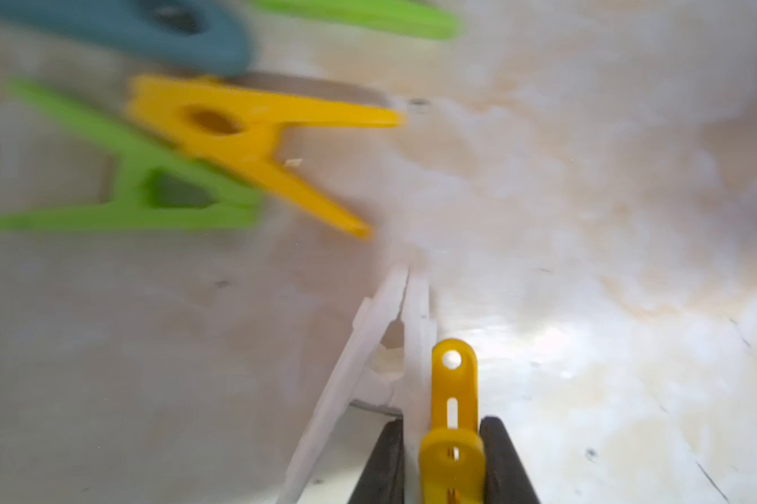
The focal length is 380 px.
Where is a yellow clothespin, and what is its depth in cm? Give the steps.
Position in the image: (450, 454)
Endpoints: (419, 460), (485, 460)
Apparent span = 485 - 419 = 66 px
True span ~ 1.3 cm
Depth = focal length * true span / apparent span = 380 * 1.3 / 66 = 7.5 cm
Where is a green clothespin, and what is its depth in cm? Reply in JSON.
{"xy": [138, 210], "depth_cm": 8.1}
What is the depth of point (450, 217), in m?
0.107
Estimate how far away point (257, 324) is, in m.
0.096
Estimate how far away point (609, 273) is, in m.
0.125
